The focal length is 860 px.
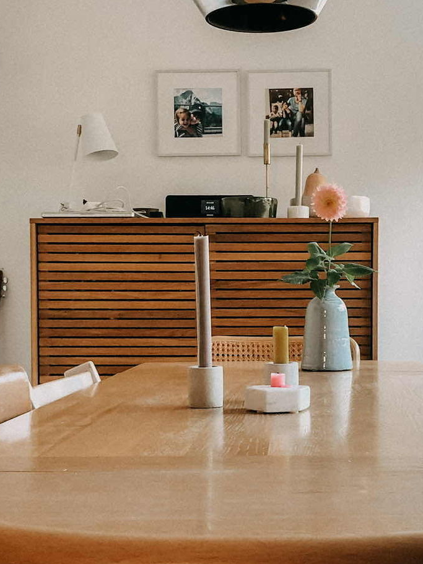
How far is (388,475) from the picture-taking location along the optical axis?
3.25ft

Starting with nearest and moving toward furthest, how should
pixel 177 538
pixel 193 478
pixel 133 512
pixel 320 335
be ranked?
pixel 177 538
pixel 133 512
pixel 193 478
pixel 320 335

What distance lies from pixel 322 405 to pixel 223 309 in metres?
2.72

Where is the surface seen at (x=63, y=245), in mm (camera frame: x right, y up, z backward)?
(-740, 179, -4446)

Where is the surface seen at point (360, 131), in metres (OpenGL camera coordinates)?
(0.83, 0.84, -4.85)

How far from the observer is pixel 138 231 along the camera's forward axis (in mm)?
4434

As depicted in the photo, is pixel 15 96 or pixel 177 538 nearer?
pixel 177 538

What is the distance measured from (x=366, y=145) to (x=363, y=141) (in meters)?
0.02

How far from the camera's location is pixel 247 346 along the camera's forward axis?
10.3ft

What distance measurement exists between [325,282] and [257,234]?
2207 millimetres

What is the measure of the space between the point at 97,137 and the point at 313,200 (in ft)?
8.33

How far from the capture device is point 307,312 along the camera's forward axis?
7.51 ft

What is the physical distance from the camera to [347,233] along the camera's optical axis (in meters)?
4.29

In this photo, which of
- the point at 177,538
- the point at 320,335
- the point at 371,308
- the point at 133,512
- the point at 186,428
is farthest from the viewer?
the point at 371,308

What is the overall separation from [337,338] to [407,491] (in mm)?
1407

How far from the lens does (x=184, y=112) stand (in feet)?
16.1

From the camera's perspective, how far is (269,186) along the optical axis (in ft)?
16.0

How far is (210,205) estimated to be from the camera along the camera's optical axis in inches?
174

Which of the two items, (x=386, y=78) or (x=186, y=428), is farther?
(x=386, y=78)

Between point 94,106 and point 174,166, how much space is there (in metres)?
0.56

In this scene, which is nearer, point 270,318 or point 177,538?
point 177,538

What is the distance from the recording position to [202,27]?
16.2 feet

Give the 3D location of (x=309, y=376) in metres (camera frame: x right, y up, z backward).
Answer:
(0.26, -0.25, -2.22)
